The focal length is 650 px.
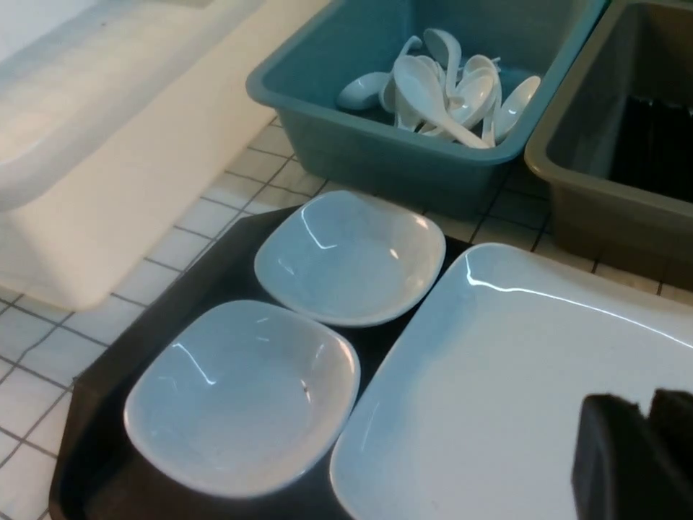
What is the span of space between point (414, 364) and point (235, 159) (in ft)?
0.94

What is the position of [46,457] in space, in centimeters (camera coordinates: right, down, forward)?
(-18.1, 12.0, 41.3)

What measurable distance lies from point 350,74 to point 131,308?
309mm

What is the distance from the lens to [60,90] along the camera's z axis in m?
0.72

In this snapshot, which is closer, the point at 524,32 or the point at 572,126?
the point at 572,126

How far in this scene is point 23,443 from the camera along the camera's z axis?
0.42 m

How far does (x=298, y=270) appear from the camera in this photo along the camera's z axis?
0.50 meters

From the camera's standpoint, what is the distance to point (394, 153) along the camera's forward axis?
1.641ft

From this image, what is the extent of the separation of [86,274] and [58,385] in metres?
0.08

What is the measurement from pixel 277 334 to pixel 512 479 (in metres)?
0.17

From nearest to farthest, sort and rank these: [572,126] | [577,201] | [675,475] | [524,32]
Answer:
[675,475] → [577,201] → [572,126] → [524,32]

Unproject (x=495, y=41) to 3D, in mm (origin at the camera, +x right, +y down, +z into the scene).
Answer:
(158, -232, 692)

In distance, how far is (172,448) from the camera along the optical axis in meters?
0.39

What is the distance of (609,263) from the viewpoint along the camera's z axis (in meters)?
0.49

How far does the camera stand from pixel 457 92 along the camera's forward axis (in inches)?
24.39

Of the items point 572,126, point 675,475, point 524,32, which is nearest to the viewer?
point 675,475

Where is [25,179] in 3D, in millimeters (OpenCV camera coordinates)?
(-177, -45, 382)

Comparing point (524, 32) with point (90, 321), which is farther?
point (524, 32)

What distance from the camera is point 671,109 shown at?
64.2 centimetres

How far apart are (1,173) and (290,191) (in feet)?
0.81

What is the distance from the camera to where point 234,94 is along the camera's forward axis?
0.58m

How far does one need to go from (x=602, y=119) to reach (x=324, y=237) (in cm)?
29.5

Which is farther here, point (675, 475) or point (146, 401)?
point (146, 401)
